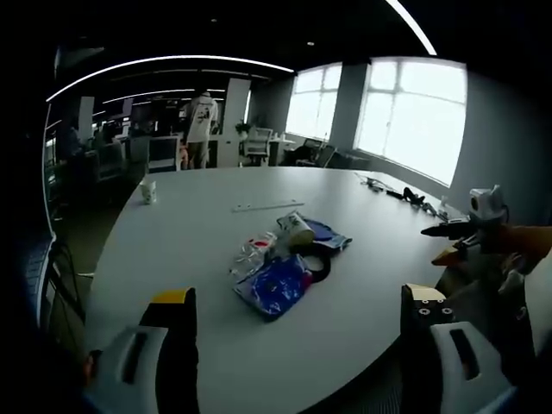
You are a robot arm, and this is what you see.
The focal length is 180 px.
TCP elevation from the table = 19.1 centimetres
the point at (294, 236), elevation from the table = 5.2 centimetres
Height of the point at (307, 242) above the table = 2.6 centimetres
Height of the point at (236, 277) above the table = 0.0 centimetres
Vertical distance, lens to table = 29.1 centimetres
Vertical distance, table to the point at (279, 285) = 2.4 centimetres
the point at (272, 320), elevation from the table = 0.0 centimetres
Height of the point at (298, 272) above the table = 2.9 centimetres
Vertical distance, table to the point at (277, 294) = 1.9 centimetres
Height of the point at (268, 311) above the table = 1.9 centimetres
